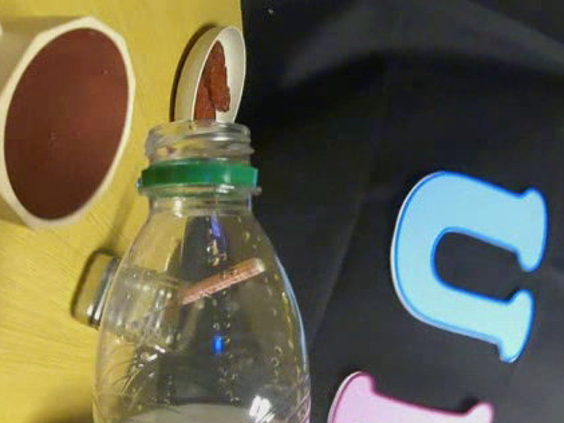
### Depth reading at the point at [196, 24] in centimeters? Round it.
Estimated at 47 cm.

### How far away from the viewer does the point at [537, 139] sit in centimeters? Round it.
Looks like 79 cm.

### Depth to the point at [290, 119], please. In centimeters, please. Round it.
That's 77 cm.

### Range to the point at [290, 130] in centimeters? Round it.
The depth is 76 cm.

